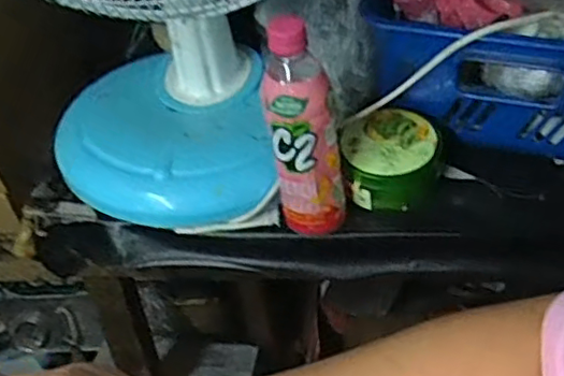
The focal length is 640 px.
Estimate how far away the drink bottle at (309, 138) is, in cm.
56.8
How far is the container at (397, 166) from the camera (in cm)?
65.3
